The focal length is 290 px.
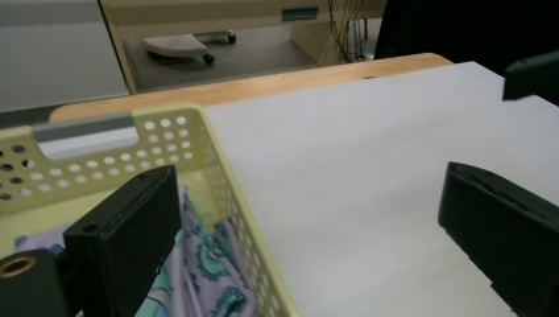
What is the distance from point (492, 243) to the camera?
0.07 metres

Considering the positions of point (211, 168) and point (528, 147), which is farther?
point (528, 147)

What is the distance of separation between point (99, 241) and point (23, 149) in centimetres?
26.8

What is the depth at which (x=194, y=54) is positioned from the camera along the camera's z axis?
1.69 m

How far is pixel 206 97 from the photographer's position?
480 mm

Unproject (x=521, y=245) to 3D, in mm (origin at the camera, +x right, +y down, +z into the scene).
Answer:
(55, 20, 65)

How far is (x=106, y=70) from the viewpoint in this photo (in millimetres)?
1253

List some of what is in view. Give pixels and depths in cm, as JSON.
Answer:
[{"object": "basket wall", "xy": [220, 159], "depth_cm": 23.5}, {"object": "cloth", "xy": [198, 263], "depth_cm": 22.7}]

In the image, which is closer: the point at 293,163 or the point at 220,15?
the point at 293,163

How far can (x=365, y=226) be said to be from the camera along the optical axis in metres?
0.29

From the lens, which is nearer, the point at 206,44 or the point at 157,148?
the point at 157,148

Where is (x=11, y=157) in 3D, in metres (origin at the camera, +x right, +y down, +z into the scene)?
(-0.230, -0.001, 0.244)

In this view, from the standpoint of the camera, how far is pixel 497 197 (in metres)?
0.07

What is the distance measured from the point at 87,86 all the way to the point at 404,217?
143.2 cm

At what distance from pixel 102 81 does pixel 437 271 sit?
1.46m

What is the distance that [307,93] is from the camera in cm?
47.3

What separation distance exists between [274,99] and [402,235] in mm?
270

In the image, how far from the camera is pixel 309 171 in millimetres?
346
